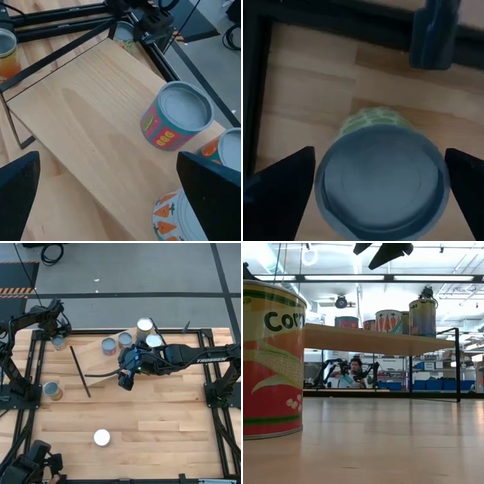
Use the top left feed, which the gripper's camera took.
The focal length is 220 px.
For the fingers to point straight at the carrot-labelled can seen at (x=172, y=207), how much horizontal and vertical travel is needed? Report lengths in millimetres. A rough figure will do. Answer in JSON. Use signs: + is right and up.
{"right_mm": 63, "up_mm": -85}

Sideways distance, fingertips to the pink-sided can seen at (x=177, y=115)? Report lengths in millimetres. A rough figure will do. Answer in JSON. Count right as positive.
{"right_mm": 82}

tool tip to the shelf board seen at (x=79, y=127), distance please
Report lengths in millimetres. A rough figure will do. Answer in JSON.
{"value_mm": 163}

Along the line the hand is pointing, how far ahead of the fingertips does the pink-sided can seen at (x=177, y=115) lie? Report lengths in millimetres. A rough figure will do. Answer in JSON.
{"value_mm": 126}

